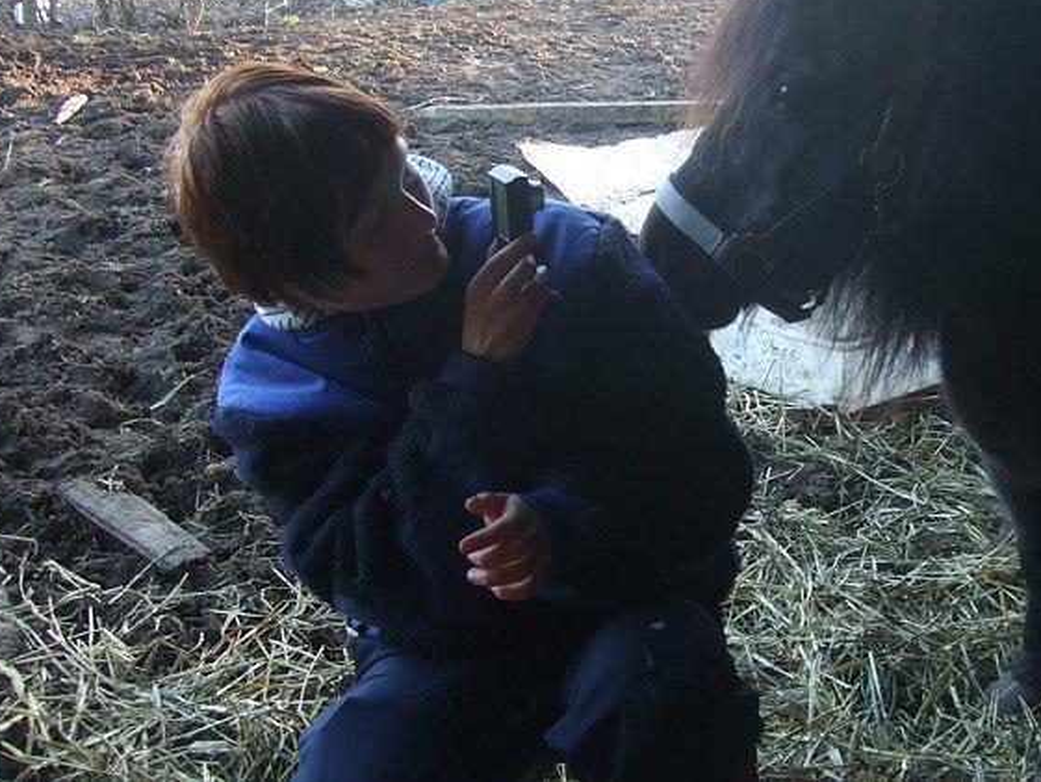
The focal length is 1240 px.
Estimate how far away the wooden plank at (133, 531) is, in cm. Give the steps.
Edges: (69, 480), (194, 562)
True size ≈ 29.3 cm
Apparent size = sqrt((194 - 69)^2 + (562 - 480)^2) = 149 px
Distance from the camera = focal length * true size / apparent size = 1240 * 29.3 / 149 = 243.8 cm
